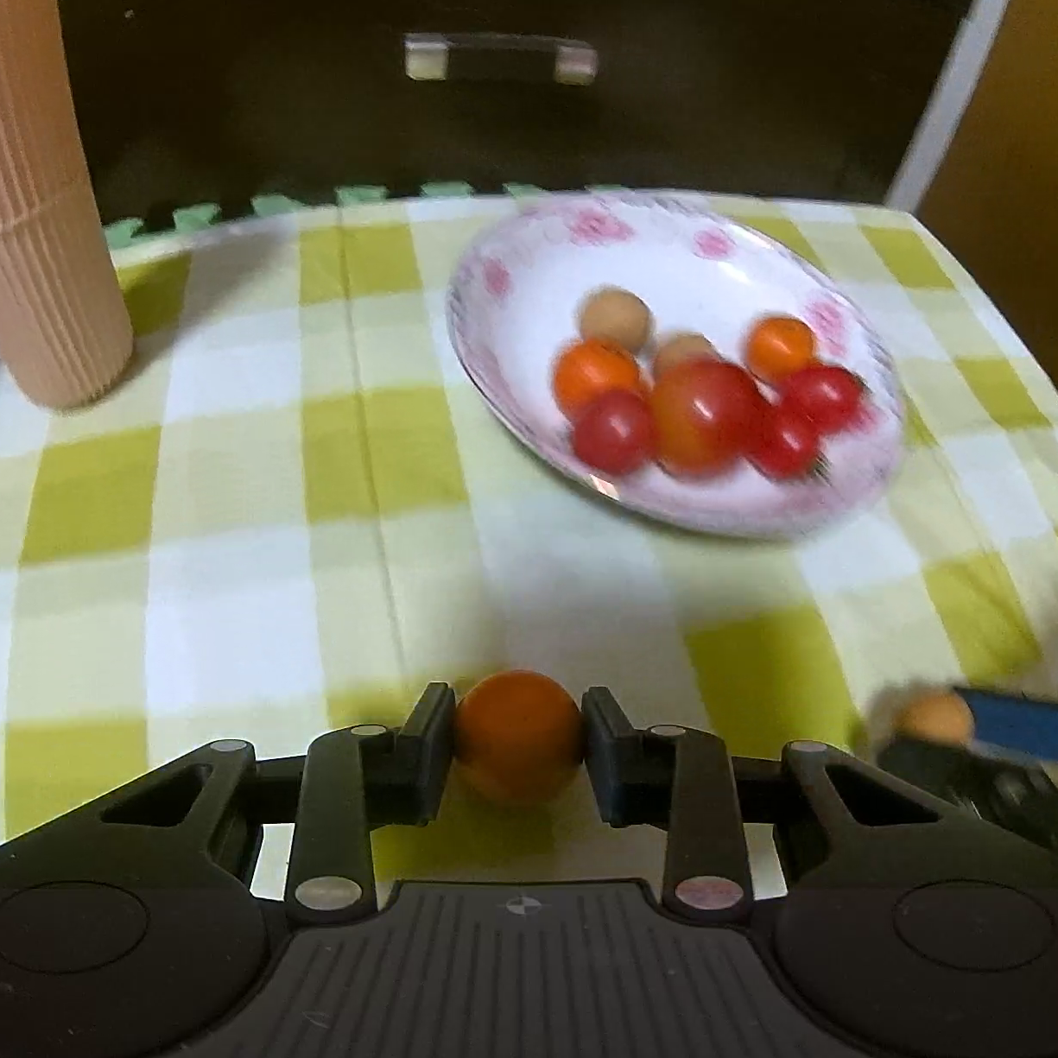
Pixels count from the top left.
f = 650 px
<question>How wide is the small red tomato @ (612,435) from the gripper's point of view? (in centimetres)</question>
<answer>around 2.6 cm</answer>
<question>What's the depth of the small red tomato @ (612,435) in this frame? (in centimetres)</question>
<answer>around 18.9 cm</answer>
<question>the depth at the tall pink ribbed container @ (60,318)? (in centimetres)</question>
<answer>around 17.3 cm</answer>
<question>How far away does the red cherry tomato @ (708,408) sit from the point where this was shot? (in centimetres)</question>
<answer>around 19.2 cm</answer>
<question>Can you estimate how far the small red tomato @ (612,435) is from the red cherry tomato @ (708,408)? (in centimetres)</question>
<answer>around 3.3 cm</answer>
